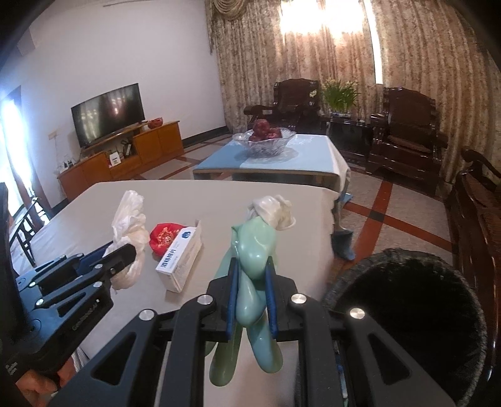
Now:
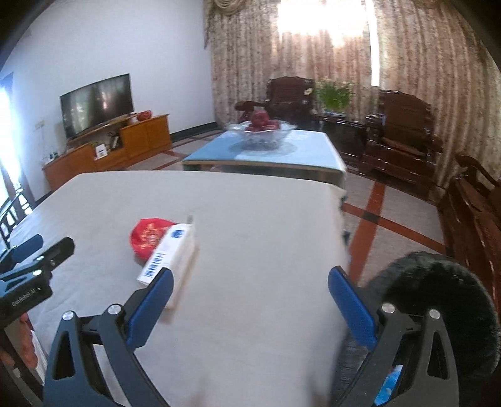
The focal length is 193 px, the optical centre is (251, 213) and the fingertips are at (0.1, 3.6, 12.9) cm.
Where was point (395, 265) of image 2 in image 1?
[367, 260]
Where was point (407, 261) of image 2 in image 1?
[380, 256]
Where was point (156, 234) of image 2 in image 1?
[169, 236]
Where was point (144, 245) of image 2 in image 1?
[160, 245]
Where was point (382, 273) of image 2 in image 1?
[353, 267]
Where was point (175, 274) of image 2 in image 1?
[184, 267]
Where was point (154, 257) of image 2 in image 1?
[167, 253]
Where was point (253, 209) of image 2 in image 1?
[251, 213]
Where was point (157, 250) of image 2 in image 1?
[169, 247]
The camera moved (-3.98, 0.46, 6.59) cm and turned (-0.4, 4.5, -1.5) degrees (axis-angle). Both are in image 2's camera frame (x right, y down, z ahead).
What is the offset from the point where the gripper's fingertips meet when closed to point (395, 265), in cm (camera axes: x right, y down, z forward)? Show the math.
In image 1: (367, 260)
Lens distortion: too large to triangulate
Estimated depth ≈ 19.9 cm
Right of the camera ≈ 19.6 cm
Down from the camera ≈ 7.2 cm
Offset = (right, down, depth) − fingertips = (19.6, 7.2, 19.9) − (0.1, 3.6, 12.9) = (19.5, 3.6, 7.0) cm
Between the fingers? no
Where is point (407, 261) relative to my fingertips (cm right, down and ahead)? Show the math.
In image 1: (380, 256)
Lens distortion: too large to triangulate
Estimated depth ≈ 20.0 cm
Right of the camera ≈ 22.3 cm
Down from the camera ≈ 6.9 cm
Offset = (right, down, depth) − fingertips = (22.3, 6.9, 20.0) − (0.1, 3.6, 12.9) = (22.2, 3.3, 7.1) cm
Between the fingers? no
